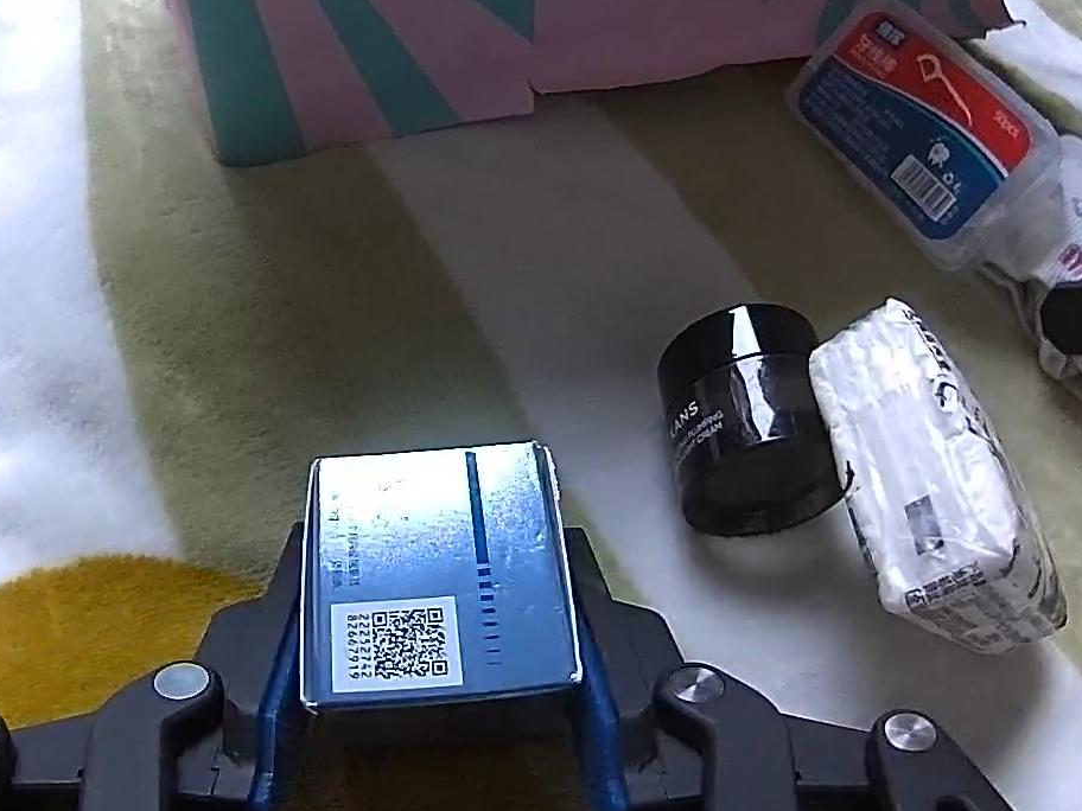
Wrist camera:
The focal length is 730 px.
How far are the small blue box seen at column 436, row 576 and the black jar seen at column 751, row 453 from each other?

0.059 meters.

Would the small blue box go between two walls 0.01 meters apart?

No.

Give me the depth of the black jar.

0.114 meters.

